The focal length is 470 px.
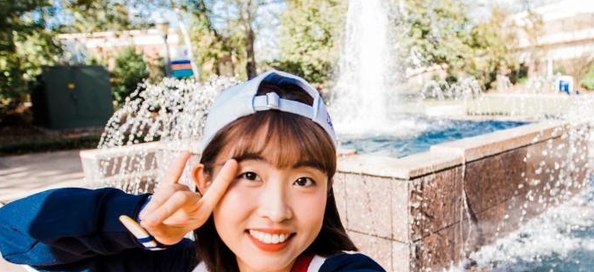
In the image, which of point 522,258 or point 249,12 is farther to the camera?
point 249,12

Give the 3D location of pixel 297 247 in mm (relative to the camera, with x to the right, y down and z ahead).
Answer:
(5, 309, 1292)

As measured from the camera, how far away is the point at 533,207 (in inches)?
236

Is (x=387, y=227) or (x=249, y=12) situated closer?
(x=387, y=227)

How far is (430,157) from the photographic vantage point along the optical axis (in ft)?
14.5

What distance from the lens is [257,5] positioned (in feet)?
79.6

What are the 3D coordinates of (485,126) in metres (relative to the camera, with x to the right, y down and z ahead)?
(3.37, -0.16, 8.15)

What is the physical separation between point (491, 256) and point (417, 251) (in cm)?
133

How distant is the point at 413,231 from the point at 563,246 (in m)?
2.35

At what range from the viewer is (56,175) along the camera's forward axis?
1167cm

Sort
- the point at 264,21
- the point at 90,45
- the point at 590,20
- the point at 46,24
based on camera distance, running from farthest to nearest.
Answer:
the point at 90,45 → the point at 590,20 → the point at 264,21 → the point at 46,24

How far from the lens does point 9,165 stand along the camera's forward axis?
1393cm

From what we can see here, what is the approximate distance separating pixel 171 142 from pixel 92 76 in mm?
18913

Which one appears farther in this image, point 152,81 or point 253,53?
point 152,81

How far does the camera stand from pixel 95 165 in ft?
21.9

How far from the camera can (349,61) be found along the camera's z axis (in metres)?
12.9

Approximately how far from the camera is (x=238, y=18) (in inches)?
896

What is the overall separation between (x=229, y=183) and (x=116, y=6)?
21952 mm

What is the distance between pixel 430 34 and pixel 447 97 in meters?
4.53

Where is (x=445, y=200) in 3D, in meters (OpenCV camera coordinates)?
(1.43, 0.62, 4.38)

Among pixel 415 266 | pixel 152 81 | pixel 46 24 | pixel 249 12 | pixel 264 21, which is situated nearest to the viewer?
pixel 415 266

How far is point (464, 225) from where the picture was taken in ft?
15.4

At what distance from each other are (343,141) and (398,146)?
4.08 feet
